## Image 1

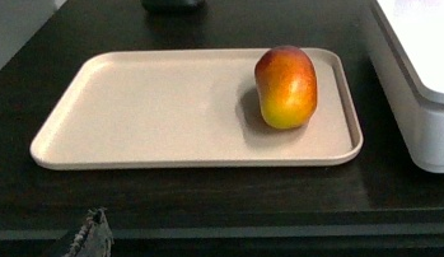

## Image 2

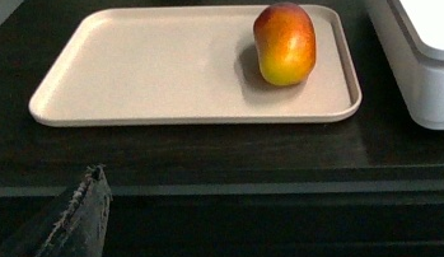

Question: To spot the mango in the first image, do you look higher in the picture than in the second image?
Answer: no

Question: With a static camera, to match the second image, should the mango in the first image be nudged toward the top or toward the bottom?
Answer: toward the top

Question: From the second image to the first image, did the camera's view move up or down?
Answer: up

